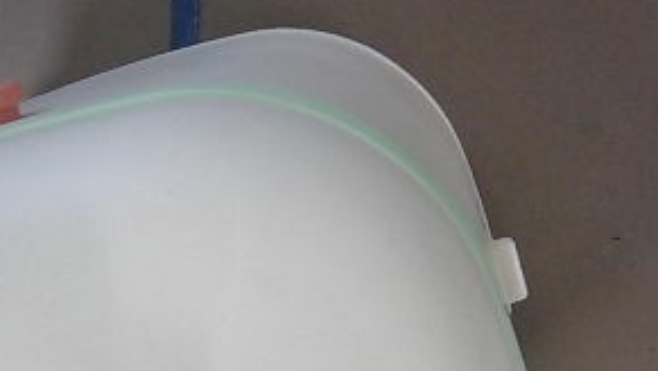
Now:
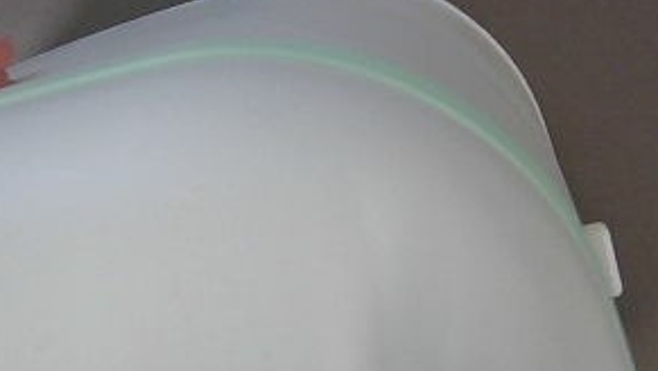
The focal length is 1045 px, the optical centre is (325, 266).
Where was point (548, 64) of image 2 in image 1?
[472, 108]
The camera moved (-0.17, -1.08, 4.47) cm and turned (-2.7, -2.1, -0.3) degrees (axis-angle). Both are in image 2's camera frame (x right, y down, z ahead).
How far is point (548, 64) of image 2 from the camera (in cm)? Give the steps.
Match in image 1: (472, 108)
Lens distortion: small
With the camera's turn undone = (472, 108) rotated by (2.7, 2.1, 0.3) degrees = (514, 57)
Shift in x = 514 − 548 = -34 px
Pixels from centre = 514 − 325 = 189 px
Depth = (focal length × move right − pixels from centre × move ahead) ÷ shift = (1045 × (-0.17) − 189 × 4.47) ÷ (-34) = (-177.65 − 844.83) ÷ (-34) = -1022.48 ÷ (-34) = 30.1 cm
